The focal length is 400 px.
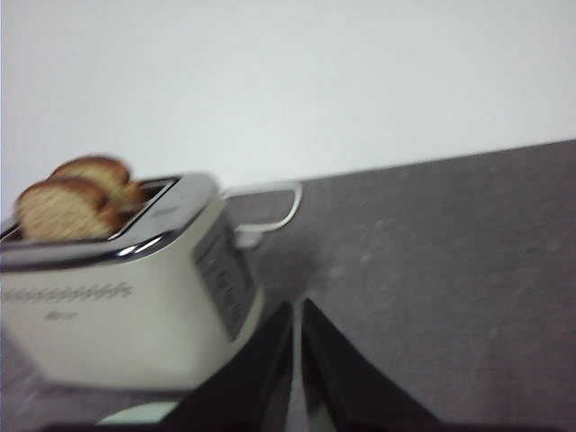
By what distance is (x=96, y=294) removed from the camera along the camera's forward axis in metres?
0.33

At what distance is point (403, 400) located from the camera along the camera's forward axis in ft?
0.23

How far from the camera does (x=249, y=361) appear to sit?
0.09m

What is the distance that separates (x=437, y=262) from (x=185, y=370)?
30.2 centimetres

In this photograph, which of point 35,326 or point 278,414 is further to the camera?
point 35,326

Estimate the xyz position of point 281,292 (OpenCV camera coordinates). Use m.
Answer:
(-0.017, 0.097, 0.506)

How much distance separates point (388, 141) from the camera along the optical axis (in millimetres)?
718

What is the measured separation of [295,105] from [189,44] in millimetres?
207

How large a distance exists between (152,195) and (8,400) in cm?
29.4

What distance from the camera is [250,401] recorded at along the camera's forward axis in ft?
0.23

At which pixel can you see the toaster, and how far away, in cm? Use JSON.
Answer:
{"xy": [117, 316], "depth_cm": 33.8}

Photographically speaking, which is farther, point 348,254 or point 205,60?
point 205,60

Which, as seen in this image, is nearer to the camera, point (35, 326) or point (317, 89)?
point (35, 326)

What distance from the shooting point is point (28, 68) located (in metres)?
0.78

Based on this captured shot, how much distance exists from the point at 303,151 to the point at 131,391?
490mm

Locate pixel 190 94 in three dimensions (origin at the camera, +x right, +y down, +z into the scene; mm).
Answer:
(-191, -219, 743)

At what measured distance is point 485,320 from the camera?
0.39 meters

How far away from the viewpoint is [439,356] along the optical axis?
370 mm
